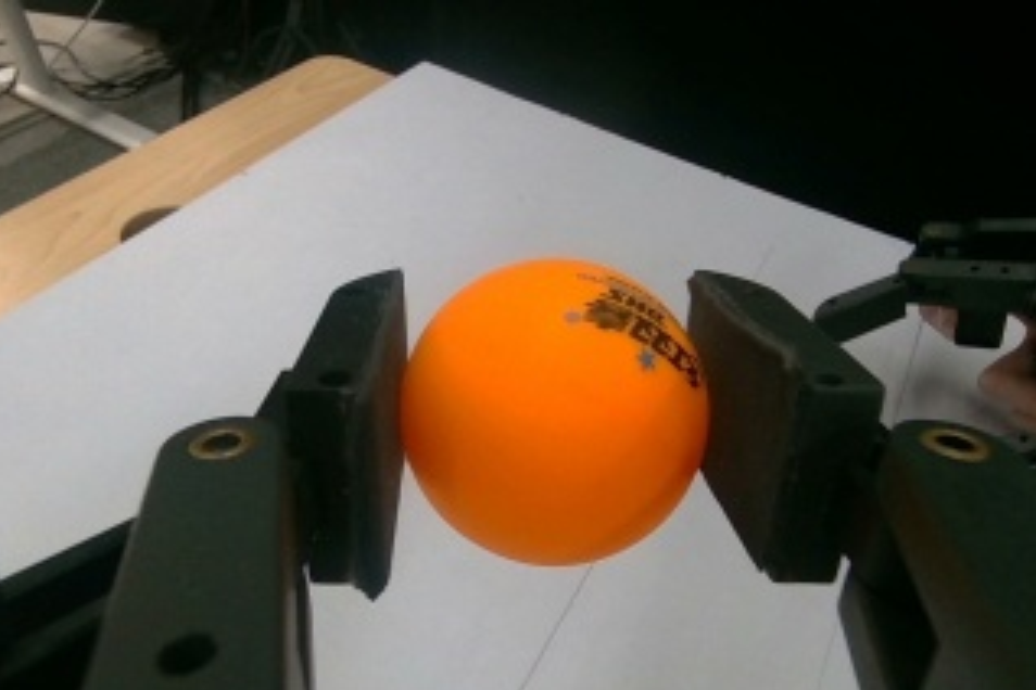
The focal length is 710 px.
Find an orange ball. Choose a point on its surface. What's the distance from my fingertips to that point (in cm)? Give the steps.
Where the fingertips would meet: at (531, 359), depth ≈ 10.8 cm
Orange ball: at (552, 388), depth ≈ 9.2 cm
Ahead = object depth - fingertip depth = 9.2 - 10.8 = -1.6 cm
Right of the fingertips ≈ 0.2 cm
Down from the fingertips ≈ 0.4 cm
Distance = sqrt(ahead^2 + right^2 + down^2) = sqrt((-1.6)^2 + 0.2^2 + 0.4^2) = 1.7 cm
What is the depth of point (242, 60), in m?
1.783
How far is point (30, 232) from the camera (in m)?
0.417
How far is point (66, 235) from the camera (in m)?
0.418
